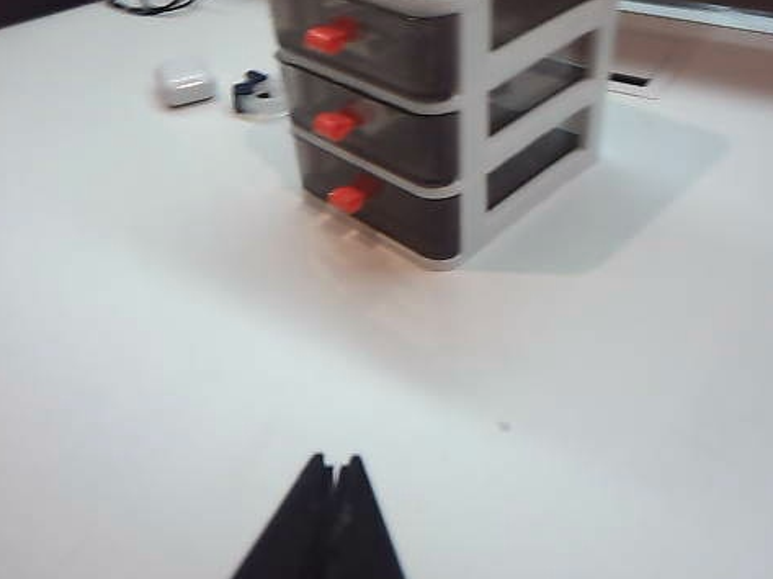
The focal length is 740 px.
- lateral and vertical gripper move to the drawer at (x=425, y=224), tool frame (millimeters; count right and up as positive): 13, -135
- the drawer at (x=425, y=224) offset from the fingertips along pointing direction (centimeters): 26.4
